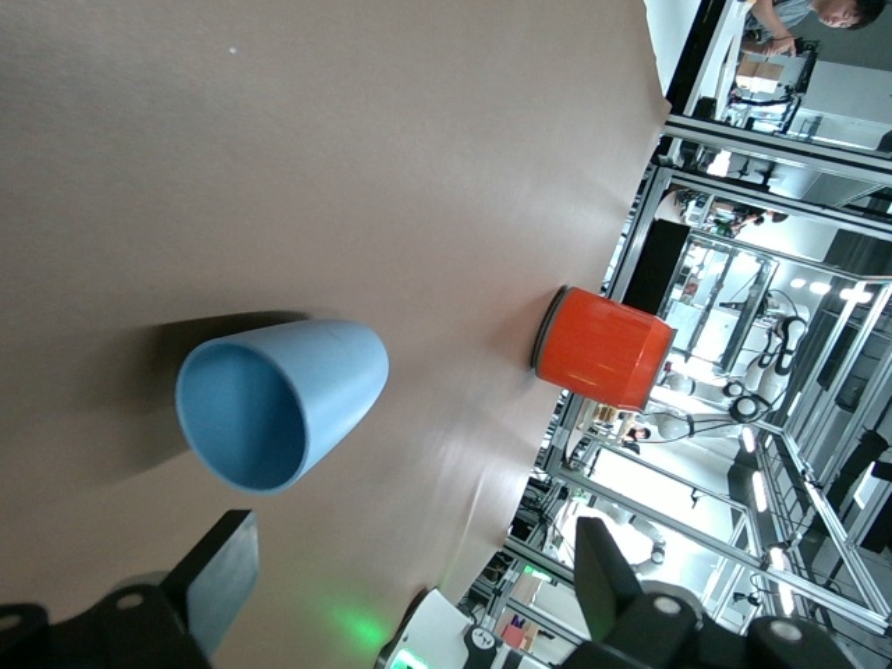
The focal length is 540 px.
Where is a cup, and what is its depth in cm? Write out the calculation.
Pixel: (283, 402)
Edge pixels: (199, 456), (348, 322)
Apparent size = sqrt((348 - 199)^2 + (456 - 322)^2) = 200 px
Actual size ≈ 10.6 cm
Distance from the camera = focal length * actual size / apparent size = 540 * 10.6 / 200 = 28.6 cm
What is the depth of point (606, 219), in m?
1.09
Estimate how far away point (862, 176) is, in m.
1.09
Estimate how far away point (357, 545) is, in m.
0.55
